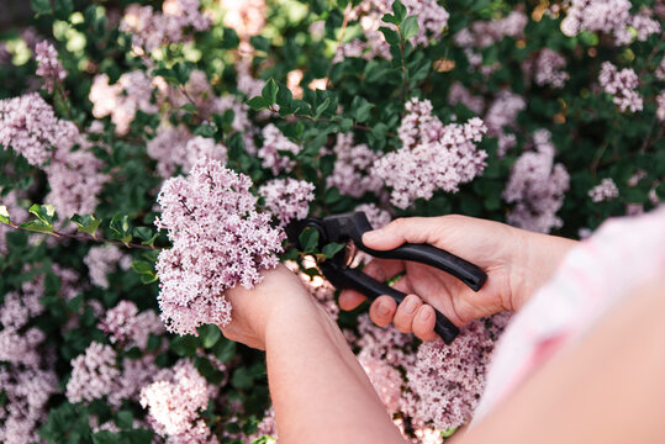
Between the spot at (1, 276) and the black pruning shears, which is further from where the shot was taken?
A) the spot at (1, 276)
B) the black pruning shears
A
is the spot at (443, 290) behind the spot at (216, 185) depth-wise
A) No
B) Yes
B
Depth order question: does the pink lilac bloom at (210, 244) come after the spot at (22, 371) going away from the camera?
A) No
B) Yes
A
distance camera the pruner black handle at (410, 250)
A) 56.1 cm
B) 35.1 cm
A
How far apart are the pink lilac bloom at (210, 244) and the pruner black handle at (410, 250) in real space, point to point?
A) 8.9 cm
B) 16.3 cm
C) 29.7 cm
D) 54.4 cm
B
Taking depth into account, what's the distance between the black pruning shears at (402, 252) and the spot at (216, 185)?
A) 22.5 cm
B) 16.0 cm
B
